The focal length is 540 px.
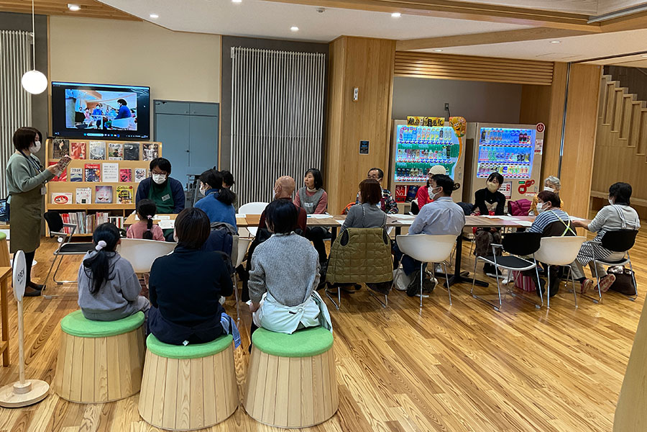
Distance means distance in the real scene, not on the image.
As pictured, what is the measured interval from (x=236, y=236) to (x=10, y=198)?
226 cm

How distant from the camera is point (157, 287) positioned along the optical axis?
2.86 m

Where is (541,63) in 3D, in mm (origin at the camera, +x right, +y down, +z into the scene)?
(3447, -2402, 8570)

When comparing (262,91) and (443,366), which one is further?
(262,91)

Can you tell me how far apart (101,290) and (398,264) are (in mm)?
3399

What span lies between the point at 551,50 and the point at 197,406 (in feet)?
22.7

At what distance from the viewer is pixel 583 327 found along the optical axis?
4867 mm

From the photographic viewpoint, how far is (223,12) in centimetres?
632

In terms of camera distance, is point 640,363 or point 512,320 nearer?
point 640,363

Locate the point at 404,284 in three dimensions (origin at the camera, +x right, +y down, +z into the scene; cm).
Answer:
(85, 72, 573)

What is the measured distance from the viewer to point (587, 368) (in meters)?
3.98

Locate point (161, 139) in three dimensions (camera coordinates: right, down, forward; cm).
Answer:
(-237, -112, 792)

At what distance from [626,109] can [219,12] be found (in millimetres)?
9173

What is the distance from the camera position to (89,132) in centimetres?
754

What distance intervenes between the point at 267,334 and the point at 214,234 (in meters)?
1.21

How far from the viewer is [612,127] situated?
1198 cm

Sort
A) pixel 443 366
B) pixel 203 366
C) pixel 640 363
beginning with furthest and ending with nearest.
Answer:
pixel 443 366 > pixel 203 366 > pixel 640 363

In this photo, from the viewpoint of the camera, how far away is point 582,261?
5848mm

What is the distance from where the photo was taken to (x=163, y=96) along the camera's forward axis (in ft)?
25.7

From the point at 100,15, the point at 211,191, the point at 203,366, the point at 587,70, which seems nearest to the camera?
the point at 203,366

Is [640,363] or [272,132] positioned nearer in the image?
[640,363]

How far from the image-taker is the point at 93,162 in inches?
291

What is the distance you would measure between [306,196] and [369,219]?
1.58m
